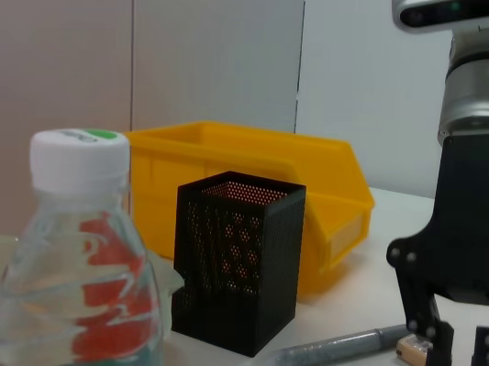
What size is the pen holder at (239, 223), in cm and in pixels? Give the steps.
Actual size ≈ 13.2 cm
Edges: (228, 348), (243, 174)
Size in pixels = √((243 - 228)² + (348 - 174)²) = 175 px
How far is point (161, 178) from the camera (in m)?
0.53
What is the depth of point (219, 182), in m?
0.44
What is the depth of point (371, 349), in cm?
40.3
